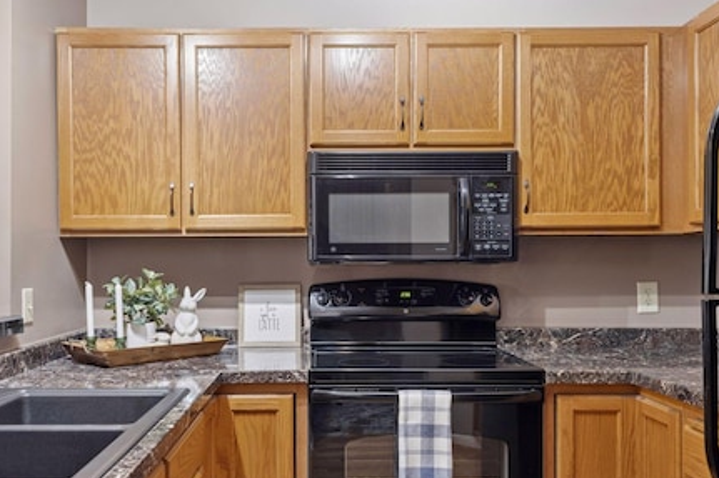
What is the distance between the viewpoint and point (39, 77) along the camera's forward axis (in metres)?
2.14

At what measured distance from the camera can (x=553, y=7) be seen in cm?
277

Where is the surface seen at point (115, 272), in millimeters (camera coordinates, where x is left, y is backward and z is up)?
(1042, -2606, -143)

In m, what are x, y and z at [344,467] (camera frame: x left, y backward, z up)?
(0.05, -2.05, -0.76)

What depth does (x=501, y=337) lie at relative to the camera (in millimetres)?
2666

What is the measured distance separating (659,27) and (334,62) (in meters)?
1.25

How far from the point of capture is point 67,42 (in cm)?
228

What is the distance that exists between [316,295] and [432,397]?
0.74 meters

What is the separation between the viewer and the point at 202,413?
1.79 metres

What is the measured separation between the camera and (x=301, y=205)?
7.74 feet

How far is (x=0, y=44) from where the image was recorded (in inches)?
75.8

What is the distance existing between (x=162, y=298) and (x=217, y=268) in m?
0.41

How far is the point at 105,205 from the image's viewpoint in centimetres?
230

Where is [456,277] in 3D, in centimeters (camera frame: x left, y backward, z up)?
(-40, -268, -16)

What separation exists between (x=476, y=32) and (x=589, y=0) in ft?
2.28

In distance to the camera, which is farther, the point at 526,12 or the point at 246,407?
the point at 526,12

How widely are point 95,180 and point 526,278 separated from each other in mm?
1791

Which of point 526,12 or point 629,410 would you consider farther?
point 526,12

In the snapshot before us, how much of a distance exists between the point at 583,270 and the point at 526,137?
70 centimetres

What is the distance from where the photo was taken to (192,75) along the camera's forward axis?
2340 mm
